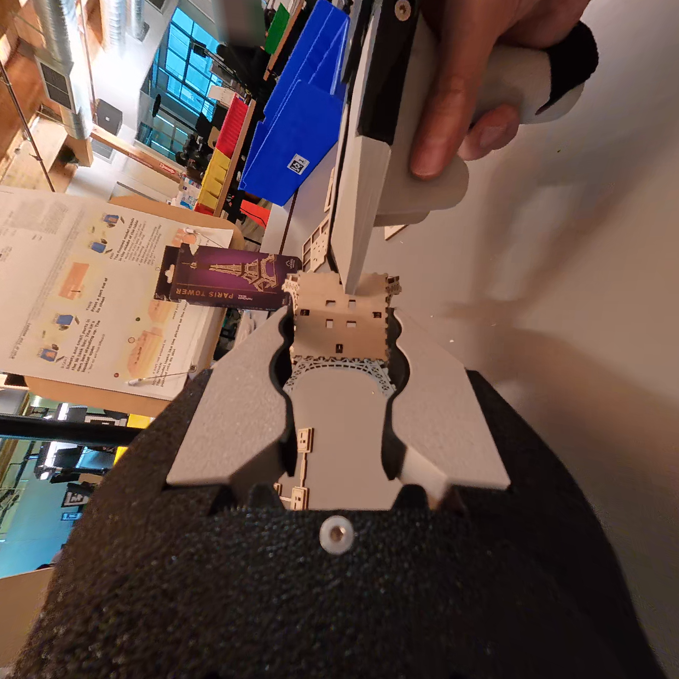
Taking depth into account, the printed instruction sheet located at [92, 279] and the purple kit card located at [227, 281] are 21 centimeters apart.
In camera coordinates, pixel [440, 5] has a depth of 11 centimeters.
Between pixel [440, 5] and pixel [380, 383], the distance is 16 centimeters.
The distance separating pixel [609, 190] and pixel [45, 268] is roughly 65 centimeters.
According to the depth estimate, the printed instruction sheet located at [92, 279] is 44 centimeters from the camera.
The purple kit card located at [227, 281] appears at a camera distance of 43 centimeters.
